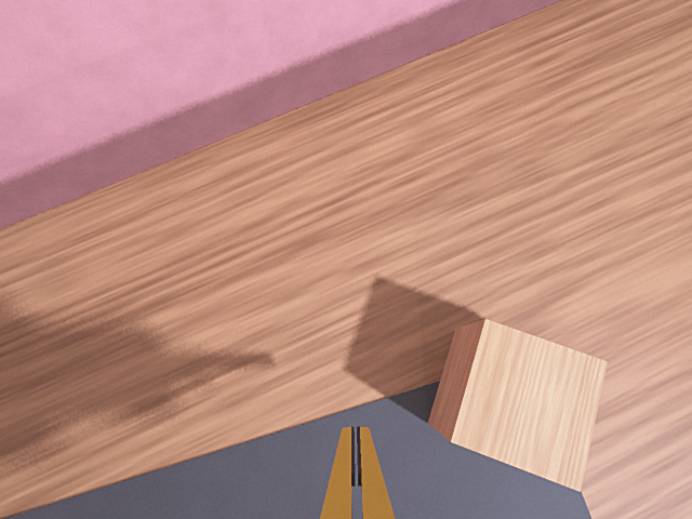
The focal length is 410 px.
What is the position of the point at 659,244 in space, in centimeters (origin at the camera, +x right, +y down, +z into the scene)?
(18.3, -0.9, 24.3)

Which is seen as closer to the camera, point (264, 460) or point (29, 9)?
point (264, 460)

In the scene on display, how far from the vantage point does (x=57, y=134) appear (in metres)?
0.429

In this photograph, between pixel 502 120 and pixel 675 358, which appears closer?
pixel 675 358

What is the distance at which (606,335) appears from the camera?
23.1 centimetres

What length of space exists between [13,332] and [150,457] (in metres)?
0.108

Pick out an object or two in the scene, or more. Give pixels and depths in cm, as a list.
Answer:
- cube (519,400): 17.2 cm

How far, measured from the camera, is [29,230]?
25.0cm

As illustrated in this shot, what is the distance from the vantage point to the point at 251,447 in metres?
0.218

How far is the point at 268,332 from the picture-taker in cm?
23.4

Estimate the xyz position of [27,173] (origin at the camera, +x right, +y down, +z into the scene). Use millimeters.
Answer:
(-354, -95, 460)

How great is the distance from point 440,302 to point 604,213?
114mm

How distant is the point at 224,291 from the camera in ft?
0.786

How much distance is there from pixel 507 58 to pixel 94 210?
0.281 meters

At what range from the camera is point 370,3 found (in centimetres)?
45.0

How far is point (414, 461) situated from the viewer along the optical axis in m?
0.215

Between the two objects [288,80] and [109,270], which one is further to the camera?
[288,80]

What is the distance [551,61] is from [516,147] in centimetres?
7.0
